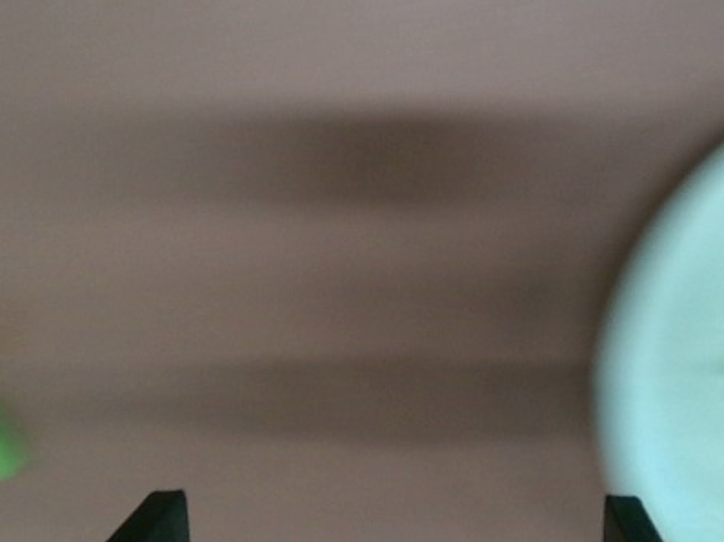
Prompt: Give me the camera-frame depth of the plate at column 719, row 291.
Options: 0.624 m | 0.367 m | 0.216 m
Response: 0.216 m

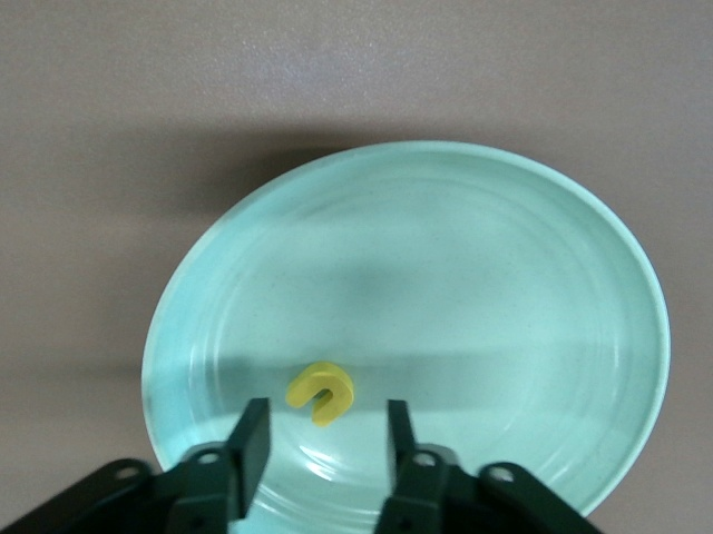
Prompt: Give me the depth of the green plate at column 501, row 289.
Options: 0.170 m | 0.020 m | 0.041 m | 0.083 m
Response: 0.170 m

